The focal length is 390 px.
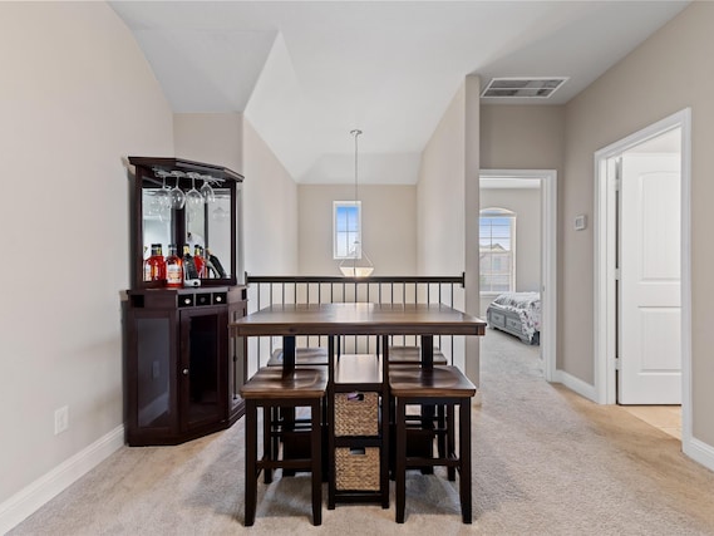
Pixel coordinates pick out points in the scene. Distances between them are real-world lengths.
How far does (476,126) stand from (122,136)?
271 cm

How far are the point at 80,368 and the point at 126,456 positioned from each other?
2.13 feet

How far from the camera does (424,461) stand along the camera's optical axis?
5.98 ft

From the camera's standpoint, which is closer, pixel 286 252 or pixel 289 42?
pixel 289 42

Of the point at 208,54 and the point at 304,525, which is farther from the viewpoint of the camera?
the point at 208,54

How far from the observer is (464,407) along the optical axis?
175cm

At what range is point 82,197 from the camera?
7.41 ft

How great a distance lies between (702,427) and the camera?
2279 millimetres

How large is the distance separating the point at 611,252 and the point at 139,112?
390 cm

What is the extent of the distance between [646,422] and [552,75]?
290 centimetres

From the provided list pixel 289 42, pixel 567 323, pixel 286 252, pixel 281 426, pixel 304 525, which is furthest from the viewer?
pixel 286 252

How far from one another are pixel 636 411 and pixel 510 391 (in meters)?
0.99

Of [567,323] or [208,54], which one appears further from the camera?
[567,323]

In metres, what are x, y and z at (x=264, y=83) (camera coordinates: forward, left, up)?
(3.17, 0.76, 1.51)

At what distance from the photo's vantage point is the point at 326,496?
1.99 meters

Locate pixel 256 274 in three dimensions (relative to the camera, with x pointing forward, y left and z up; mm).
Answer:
(3980, 1027, -65)

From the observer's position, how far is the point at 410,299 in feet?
23.0

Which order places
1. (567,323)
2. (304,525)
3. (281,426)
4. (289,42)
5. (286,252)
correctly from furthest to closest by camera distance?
(286,252) → (567,323) → (289,42) → (281,426) → (304,525)

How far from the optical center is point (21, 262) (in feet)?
6.09

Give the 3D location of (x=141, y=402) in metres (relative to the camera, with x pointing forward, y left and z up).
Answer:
(2.58, 1.42, -0.89)

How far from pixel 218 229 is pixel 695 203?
11.0 ft

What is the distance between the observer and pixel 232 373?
2.89 metres

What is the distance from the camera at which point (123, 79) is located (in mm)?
2617
